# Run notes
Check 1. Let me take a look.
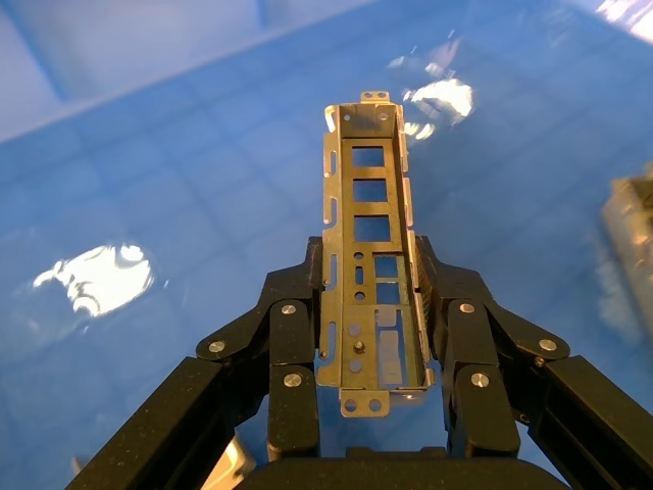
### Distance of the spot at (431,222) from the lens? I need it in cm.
Its depth is about 20.0 cm.

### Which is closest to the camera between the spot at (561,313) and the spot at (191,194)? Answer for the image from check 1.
the spot at (561,313)

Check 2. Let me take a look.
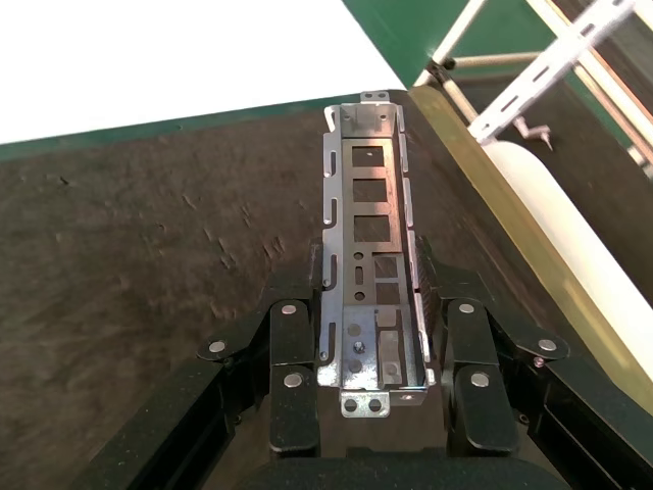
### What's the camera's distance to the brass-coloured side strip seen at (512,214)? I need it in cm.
38.7 cm, roughly.

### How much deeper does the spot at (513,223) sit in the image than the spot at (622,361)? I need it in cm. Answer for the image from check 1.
Around 3.7 cm deeper.

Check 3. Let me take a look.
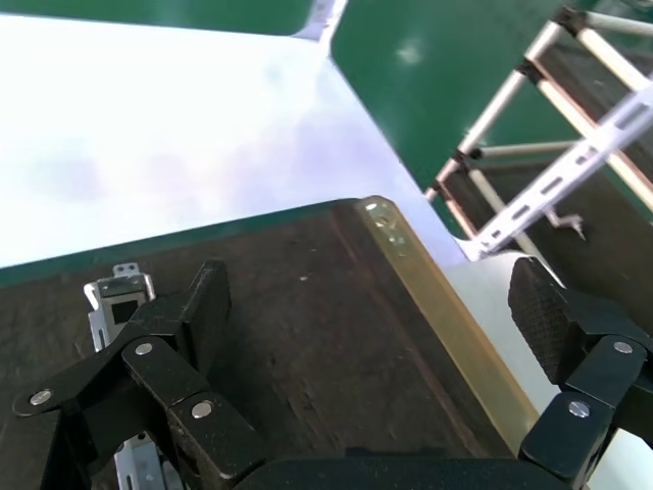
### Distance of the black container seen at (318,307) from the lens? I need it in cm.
Its depth is about 35.8 cm.

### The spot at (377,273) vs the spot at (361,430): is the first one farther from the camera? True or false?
true

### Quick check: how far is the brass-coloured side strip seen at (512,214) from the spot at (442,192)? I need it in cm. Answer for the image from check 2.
6.6 cm or so.

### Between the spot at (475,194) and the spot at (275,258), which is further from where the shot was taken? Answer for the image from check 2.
The farther one is the spot at (475,194).

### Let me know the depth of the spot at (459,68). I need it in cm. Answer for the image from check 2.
The spot at (459,68) sits about 119.9 cm away.

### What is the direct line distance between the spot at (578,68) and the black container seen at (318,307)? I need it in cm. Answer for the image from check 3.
85.3 cm or so.

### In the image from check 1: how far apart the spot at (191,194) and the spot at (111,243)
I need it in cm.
Roughly 4.1 cm in a straight line.

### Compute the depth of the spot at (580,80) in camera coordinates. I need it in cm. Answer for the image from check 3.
The camera is 87.5 cm from the spot at (580,80).

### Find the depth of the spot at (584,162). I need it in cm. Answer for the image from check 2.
The camera is 129.6 cm from the spot at (584,162).

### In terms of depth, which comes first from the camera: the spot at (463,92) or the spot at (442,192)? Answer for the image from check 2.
The spot at (442,192), by the look of it.

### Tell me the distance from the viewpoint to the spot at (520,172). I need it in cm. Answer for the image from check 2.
The camera is 50.4 cm from the spot at (520,172).

